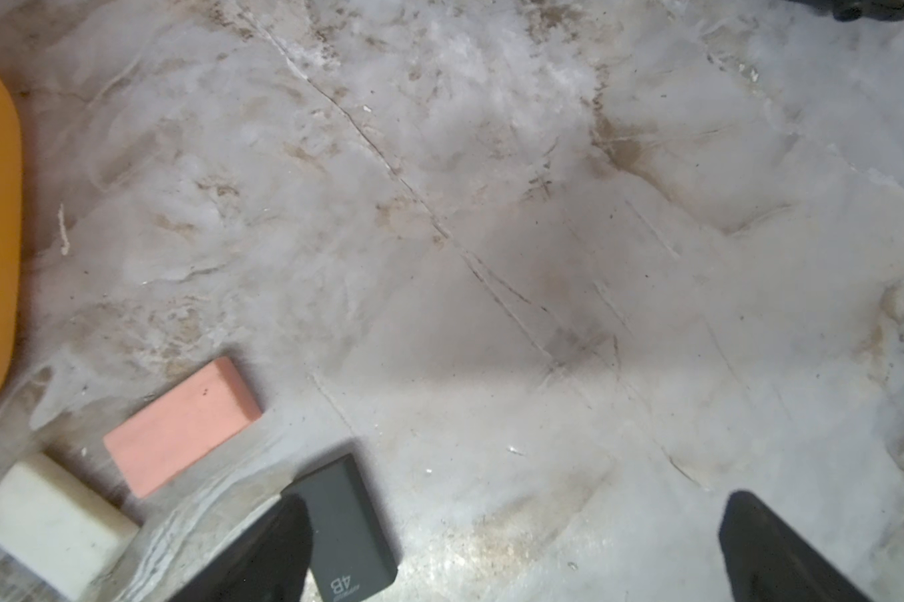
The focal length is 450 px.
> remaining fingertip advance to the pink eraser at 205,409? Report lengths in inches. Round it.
About 2 in, forward only.
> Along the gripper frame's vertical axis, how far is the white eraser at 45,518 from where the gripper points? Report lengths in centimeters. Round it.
It's 5 cm down in the gripper's frame.
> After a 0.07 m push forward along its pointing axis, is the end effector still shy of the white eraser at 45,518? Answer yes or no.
No
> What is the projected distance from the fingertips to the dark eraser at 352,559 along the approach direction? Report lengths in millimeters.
Something like 34 mm.
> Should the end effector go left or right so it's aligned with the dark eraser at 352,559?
Pretty sure it's left.
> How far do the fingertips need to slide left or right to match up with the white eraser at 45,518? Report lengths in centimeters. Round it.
It comes to 16 cm left.
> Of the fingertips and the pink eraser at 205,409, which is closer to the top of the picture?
The pink eraser at 205,409 is closer to the top edge than the fingertips.
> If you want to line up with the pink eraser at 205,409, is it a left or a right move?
Left, I think.
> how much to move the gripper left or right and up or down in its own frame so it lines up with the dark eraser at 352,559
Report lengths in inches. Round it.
The in-plane displacement from the gripper axis to the dark eraser at 352,559 amounts to 2 in left and 3 in down.
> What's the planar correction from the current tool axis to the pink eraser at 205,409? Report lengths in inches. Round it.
The gripper should go 4 in left and 1 in down.
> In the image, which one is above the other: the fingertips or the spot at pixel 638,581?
In the image, the fingertips are above the spot at pixel 638,581.
